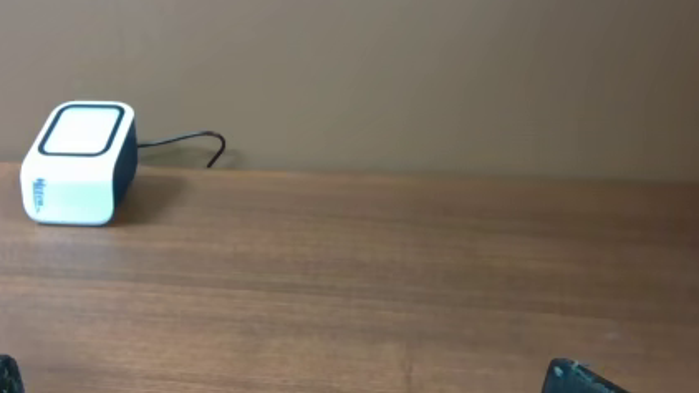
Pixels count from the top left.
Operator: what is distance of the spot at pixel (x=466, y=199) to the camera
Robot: The camera is 0.587 m from the spot at pixel (x=466, y=199).
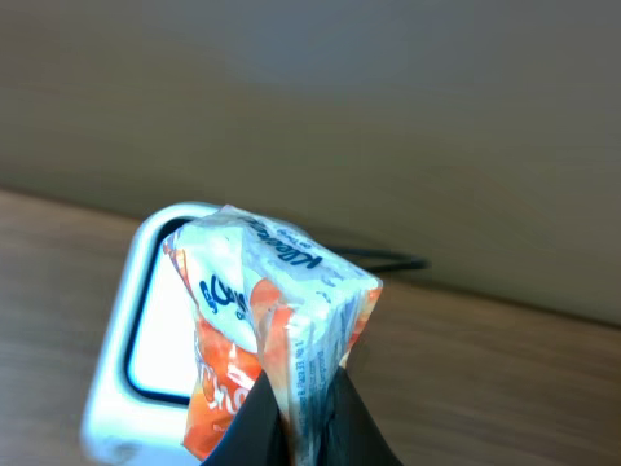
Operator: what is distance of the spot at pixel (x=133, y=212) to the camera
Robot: The camera is 0.302 m from the spot at pixel (x=133, y=212).
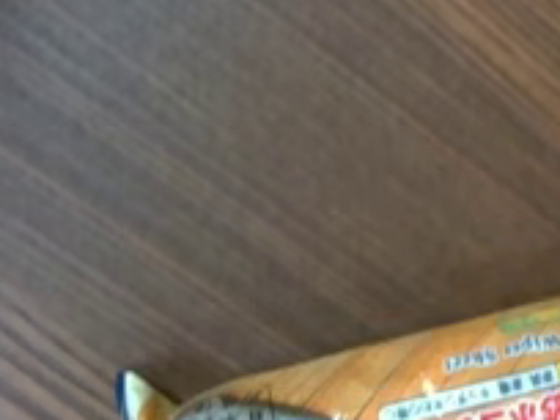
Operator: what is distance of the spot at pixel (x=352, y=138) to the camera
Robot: The camera is 0.238 m from the spot at pixel (x=352, y=138).
